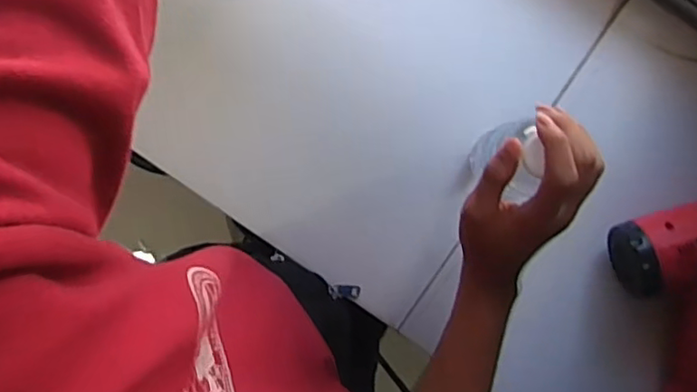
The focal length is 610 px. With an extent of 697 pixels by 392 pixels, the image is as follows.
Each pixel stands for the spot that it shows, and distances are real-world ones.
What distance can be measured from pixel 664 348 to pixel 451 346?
230 millimetres

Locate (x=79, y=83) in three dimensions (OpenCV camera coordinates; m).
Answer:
(-0.084, -0.035, 0.199)

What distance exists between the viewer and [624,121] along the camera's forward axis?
567 mm

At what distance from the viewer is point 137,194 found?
0.54 meters

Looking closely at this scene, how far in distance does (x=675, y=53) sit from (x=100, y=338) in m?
0.58

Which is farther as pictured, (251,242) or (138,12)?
(251,242)

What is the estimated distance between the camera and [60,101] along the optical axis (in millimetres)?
196

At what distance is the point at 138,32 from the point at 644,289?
0.47 m

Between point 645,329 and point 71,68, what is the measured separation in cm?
53.6

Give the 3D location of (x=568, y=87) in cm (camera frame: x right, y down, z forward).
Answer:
(21.7, -10.7, 57.8)

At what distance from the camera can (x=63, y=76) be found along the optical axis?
0.19 meters

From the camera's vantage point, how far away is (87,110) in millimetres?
206

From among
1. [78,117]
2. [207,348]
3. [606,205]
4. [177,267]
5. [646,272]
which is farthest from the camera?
[606,205]

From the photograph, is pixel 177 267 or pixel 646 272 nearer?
pixel 177 267

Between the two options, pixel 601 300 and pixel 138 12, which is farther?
pixel 601 300

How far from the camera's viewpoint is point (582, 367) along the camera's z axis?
0.60m

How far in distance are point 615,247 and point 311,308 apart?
0.962 feet

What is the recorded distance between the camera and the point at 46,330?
0.560ft

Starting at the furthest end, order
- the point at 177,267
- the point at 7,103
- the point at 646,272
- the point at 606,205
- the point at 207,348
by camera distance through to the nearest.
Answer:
the point at 606,205 → the point at 646,272 → the point at 207,348 → the point at 177,267 → the point at 7,103

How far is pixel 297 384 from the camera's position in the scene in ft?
1.28

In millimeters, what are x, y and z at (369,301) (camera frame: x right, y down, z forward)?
(23, 104, 603)

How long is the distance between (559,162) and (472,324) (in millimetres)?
156

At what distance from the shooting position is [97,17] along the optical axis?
0.690ft
